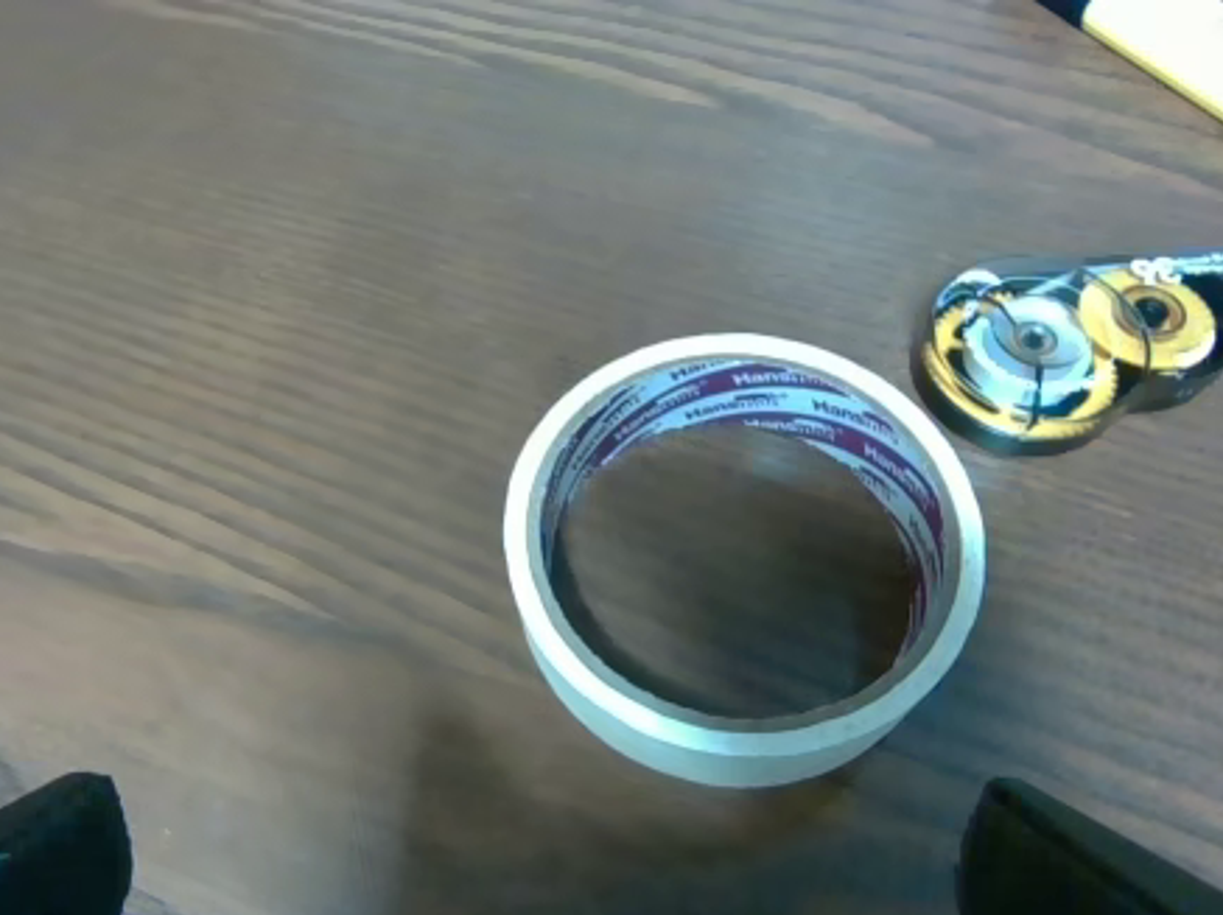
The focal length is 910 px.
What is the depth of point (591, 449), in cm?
20.1
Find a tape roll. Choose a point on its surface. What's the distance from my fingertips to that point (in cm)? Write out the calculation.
Where the fingertips would meet: pixel (526, 827), depth ≈ 9.5 cm
Tape roll: pixel (692, 381), depth ≈ 19.8 cm
Forward = object depth − fingertip depth = 19.8 − 9.5 = 10.3 cm
Right of the fingertips ≈ 3.5 cm
Down from the fingertips ≈ -6.1 cm
Distance = √(forward² + right² + down²) = √(10.3² + 3.5² + (-6.1)²) = 12.5 cm
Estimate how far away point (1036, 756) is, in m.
0.171
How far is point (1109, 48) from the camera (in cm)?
26.2
